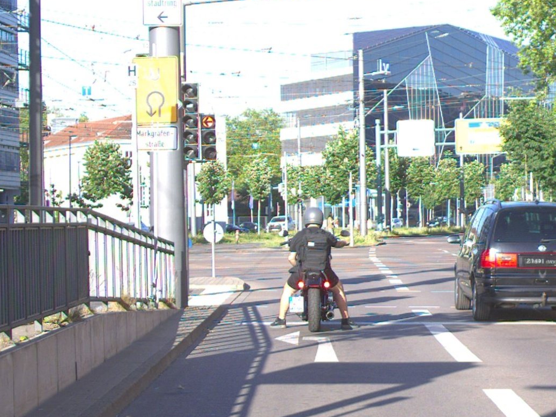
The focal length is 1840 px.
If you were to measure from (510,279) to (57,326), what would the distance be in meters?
11.6

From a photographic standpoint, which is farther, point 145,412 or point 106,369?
point 106,369

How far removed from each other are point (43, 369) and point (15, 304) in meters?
0.50

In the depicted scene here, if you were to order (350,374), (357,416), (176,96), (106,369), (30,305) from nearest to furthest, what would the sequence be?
(30,305) < (357,416) < (106,369) < (350,374) < (176,96)

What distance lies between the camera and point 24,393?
1197 cm

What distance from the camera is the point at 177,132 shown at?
940 inches

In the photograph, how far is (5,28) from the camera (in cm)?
3945

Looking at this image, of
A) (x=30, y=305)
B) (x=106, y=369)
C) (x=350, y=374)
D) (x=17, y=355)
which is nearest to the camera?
(x=17, y=355)

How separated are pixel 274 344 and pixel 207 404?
22.2 feet

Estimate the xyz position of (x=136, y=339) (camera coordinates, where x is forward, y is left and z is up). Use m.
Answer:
(18.58, 1.43, -1.32)

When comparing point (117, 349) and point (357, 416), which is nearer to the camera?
point (357, 416)

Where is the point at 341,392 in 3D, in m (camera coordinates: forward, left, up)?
(15.91, -0.55, -1.58)

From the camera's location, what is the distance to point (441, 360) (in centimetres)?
1932

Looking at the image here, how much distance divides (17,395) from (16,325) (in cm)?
90

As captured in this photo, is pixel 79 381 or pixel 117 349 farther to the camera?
pixel 117 349

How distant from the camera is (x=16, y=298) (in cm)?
1261

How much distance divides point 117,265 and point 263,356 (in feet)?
8.03

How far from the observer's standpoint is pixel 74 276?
1534 centimetres

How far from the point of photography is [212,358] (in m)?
19.7

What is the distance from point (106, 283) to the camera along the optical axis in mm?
17470

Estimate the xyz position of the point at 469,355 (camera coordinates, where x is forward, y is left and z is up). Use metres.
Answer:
(20.07, -2.11, -1.60)

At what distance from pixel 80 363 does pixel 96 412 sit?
1429 millimetres

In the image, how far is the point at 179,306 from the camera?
83.8 ft
